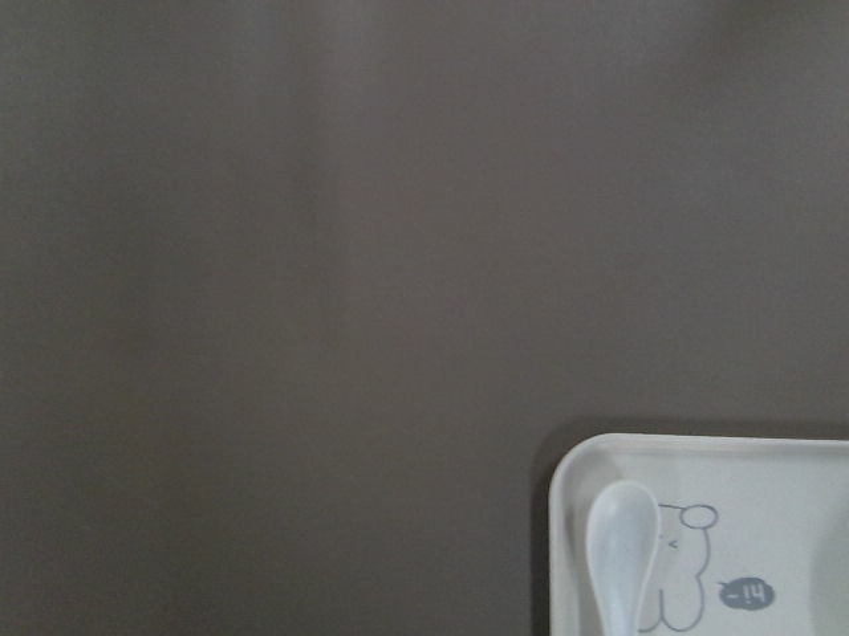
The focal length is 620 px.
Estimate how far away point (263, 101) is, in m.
0.34
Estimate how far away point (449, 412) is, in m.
0.32
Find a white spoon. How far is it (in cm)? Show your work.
Location: (624, 524)
Opposite edges: (588, 558), (654, 558)
Size in pixels = 654 − 588 = 66 px
True size ≈ 3.2 cm
Depth = focal length × true size / size in pixels = 620 × 3.2 / 66 = 30.1 cm
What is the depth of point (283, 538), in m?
0.31
